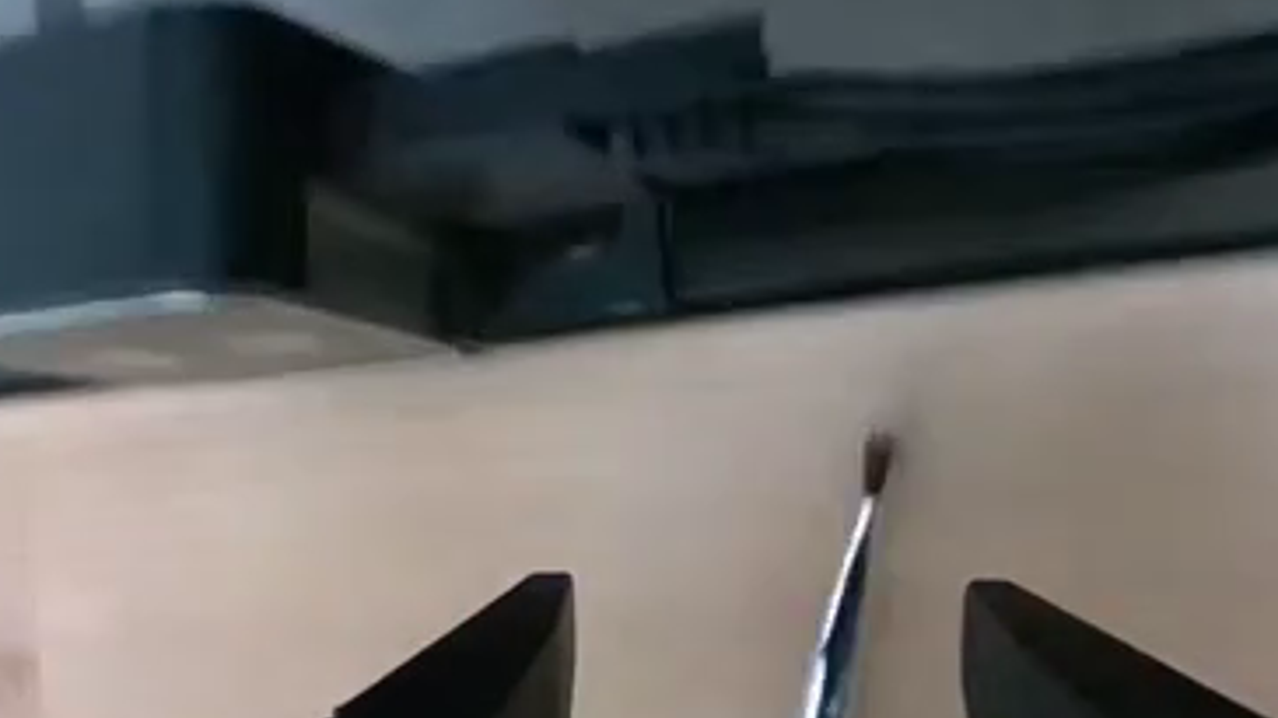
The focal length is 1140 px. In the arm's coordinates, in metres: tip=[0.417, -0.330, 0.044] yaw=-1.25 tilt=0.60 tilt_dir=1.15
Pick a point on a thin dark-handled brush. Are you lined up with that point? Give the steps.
Thin dark-handled brush: pixel (824, 684)
Going straight down, the gripper lands at: (856, 626)
Gap right in the picture: about -0.004 m
Gap up in the picture: about -0.006 m
Picture right, in the arm's axes = (cos(yaw), sin(yaw)) = (cos(-1.25), sin(-1.25)) = (0.315, -0.949)
Picture up, in the arm's axes = (-sin(yaw), cos(yaw)) = (0.949, 0.315)
Move = gap right * picture right + gap up * picture up = -0.004 * (0.315, -0.949) + (-0.006) * (0.949, 0.315) = (-0.007, 0.002) m
Target = tip + move = (0.417, -0.330) + (-0.007, 0.002) = (0.410, -0.328) m
Length of the move = sqrt((-0.007)^2 + 0.002^2) = 0.007 m
Lined up (within 0.02 m)? 0.007 < 0.02, so yes
